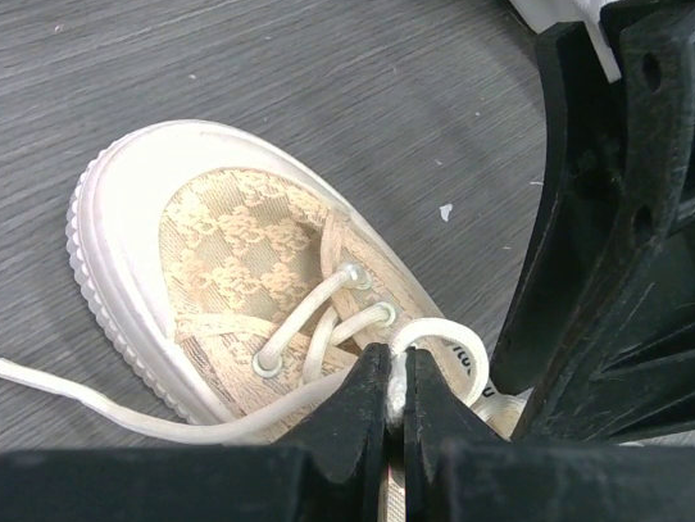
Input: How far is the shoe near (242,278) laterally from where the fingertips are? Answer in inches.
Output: Seen from the wrist camera, the shoe near (242,278) is offset from the fingertips by 2.1in to the left.
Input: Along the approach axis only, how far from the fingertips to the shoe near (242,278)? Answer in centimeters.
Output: The forward offset of the shoe near (242,278) from the gripper's fingertips along the gripper's pointing direction is 4.4cm.
